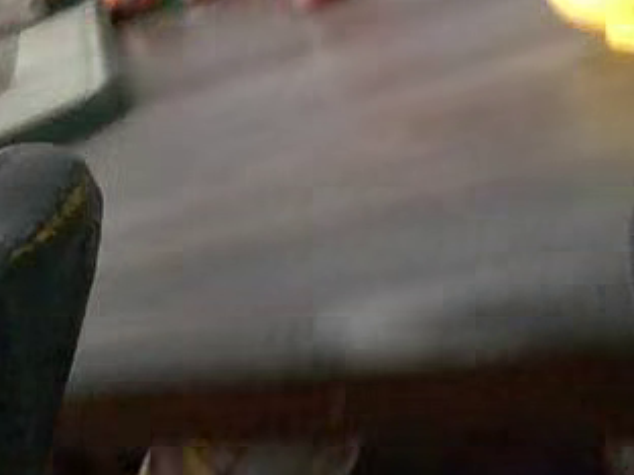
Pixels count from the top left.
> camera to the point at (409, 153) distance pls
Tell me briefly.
Estimated at 32.5 centimeters.
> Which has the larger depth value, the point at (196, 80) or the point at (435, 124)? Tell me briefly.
the point at (196, 80)
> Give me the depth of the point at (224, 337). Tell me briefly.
27.0 centimeters or so.
